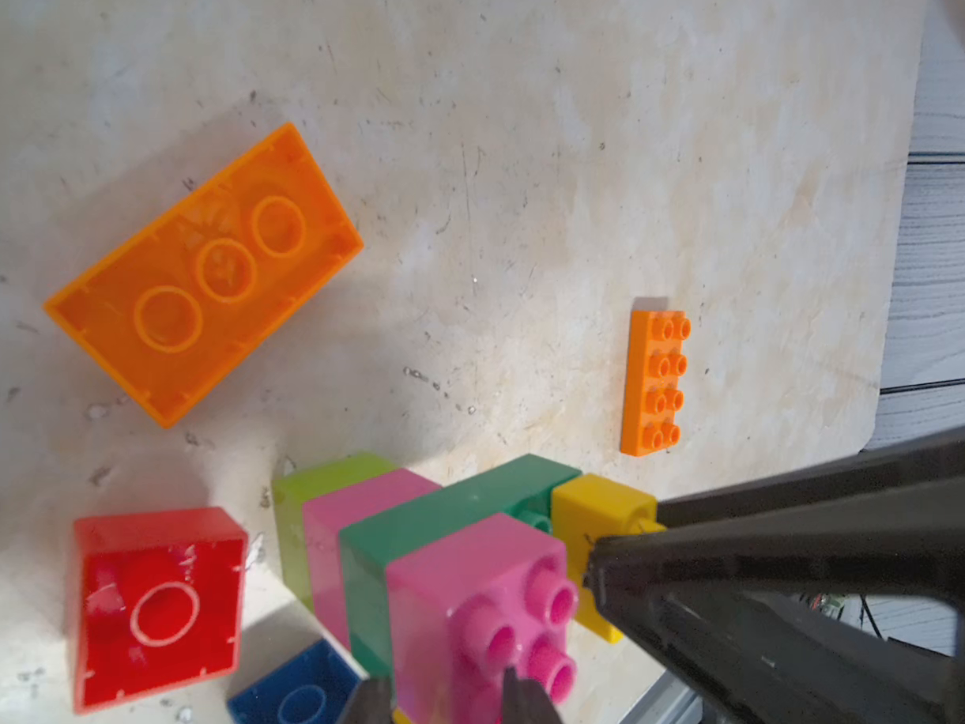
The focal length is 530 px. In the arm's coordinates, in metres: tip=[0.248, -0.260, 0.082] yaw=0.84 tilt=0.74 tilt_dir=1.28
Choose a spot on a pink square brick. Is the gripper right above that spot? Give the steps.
Pink square brick: at (468, 605)
Going straight down, the gripper lands at: (433, 695)
Error right in the picture ≈ 0.002 m
Error up in the picture ≈ 0.019 m
Picture right, in the arm's axes = (cos(yaw), sin(yaw)) = (cos(0.84), sin(0.84)) = (0.667, 0.745)
Picture up, in the arm's axes = (-sin(yaw), cos(yaw)) = (-0.745, 0.667)
Move = error right · picture right + error up · picture up = 0.002 · (0.667, 0.745) + 0.019 · (-0.745, 0.667) = (-0.013, 0.014) m
New position = tip + move = (0.248, -0.260) + (-0.013, 0.014) = (0.235, -0.246) m
Length of the move = √((-0.013)² + 0.014²) = 0.019 m
Lined up (within 0.02 m)? 0.019 < 0.02, so yes
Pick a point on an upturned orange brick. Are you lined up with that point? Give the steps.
Upturned orange brick: at (204, 273)
Going straight down, the gripper lands at: (433, 695)
Error right in the picture ≈ -0.017 m
Error up in the picture ≈ 0.070 m
Picture right, in the arm's axes = (cos(yaw), sin(yaw)) = (cos(0.84), sin(0.84)) = (0.667, 0.745)
Picture up, in the arm's axes = (-sin(yaw), cos(yaw)) = (-0.745, 0.667)
Move = error right · picture right + error up · picture up = -0.017 · (0.667, 0.745) + 0.070 · (-0.745, 0.667) = (-0.063, 0.034) m
New position = tip + move = (0.248, -0.260) + (-0.063, 0.034) = (0.185, -0.226) m
Length of the move = √((-0.063)² + 0.034²) = 0.072 m
Lined up (within 0.02 m)? 0.072 ≥ 0.02, so no
